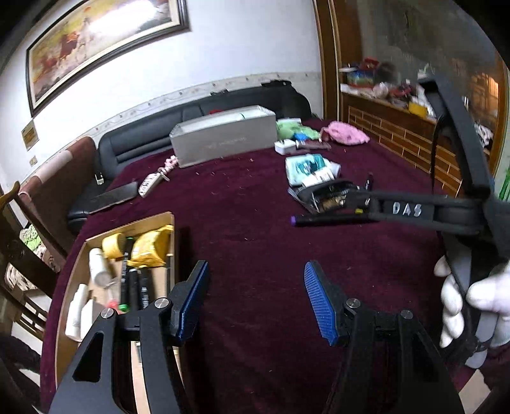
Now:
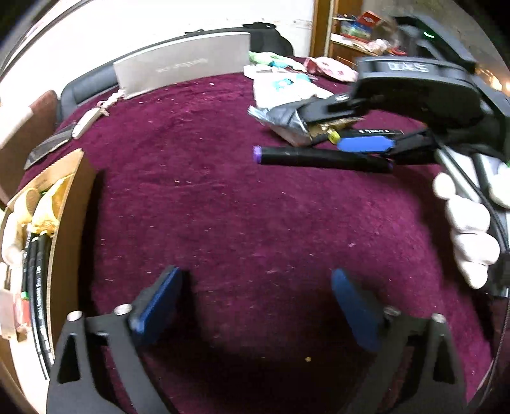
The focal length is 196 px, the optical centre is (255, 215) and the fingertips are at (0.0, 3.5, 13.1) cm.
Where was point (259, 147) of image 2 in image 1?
[293, 217]
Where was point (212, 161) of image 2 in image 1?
[265, 225]
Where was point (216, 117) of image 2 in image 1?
[262, 192]
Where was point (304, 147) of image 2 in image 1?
[320, 214]
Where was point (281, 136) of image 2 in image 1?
[307, 207]
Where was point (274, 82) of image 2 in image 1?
[299, 164]
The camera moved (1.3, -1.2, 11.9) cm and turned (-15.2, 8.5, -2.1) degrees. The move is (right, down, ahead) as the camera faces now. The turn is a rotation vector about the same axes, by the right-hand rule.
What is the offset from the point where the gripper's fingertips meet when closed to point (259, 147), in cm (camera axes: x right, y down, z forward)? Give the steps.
In image 1: (293, 217)
Lens distortion: too large to triangulate
Depth ~ 16.6 cm
Right of the camera ~ 0.3 cm
Down from the camera ~ -6.0 cm
From the fingertips = (right, down, depth) - fingertips = (0.3, -6.0, 16.6) - (0.0, 3.5, 13.1) = (0.3, -9.5, 3.5) cm
Between the fingers? no
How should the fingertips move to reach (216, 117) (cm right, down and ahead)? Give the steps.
In image 1: (262, 192)
Lens distortion: too large to triangulate
Depth ~ 22.5 cm
Right of the camera ~ -5.0 cm
Down from the camera ~ -12.6 cm
From the fingertips = (right, down, depth) - fingertips = (-5.0, -12.6, 22.5) - (0.0, 3.5, 13.1) = (-5.0, -16.1, 9.4) cm
Between the fingers? no
